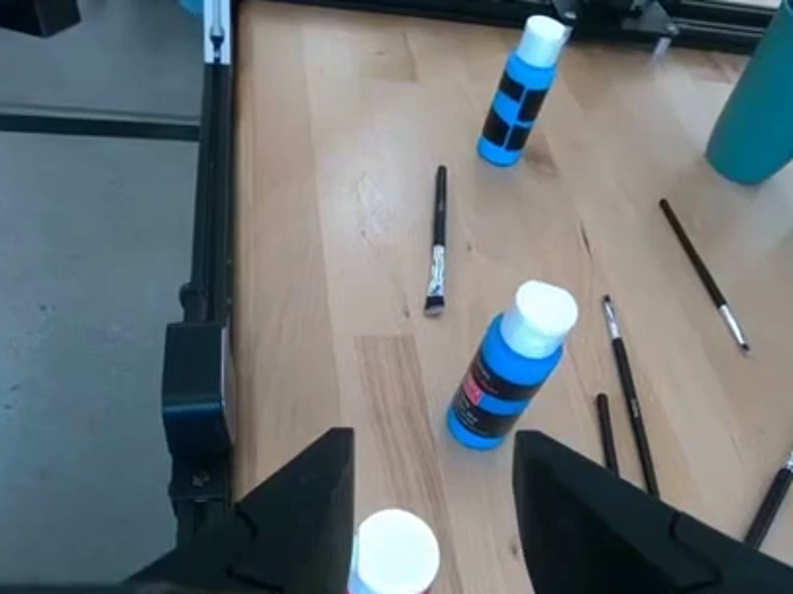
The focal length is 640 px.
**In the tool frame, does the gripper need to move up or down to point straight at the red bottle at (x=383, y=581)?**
Down.

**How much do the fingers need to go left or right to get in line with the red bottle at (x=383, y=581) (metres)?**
0.010 metres left.

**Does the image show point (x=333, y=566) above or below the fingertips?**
Below.

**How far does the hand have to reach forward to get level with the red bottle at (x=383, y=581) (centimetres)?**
5.3 centimetres.

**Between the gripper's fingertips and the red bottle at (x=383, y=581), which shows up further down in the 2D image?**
The red bottle at (x=383, y=581).

